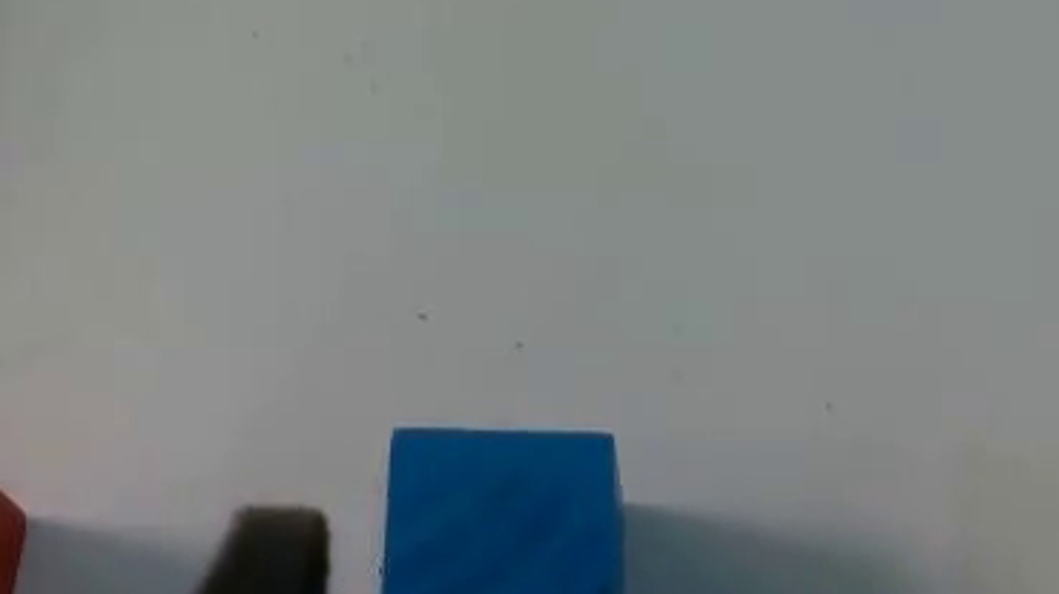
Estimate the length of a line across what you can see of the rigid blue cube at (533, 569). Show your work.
Physical size ≈ 5.0 cm
Opposite edges: (384, 566), (622, 572)
Size in the image = √((622 - 384)² + (572 - 566)²) = 238 px
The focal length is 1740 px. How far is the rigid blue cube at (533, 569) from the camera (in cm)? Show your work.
Depth = focal length × physical size / size in the image = 1740 × 5.0 / 238 = 36.6 cm
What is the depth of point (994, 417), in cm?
42.1
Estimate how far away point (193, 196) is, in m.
0.486
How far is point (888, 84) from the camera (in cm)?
47.0
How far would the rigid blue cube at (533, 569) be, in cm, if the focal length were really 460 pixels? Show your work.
Depth = focal length × physical size / size in the image = 460 × 5.0 / 238 = 9.7 cm
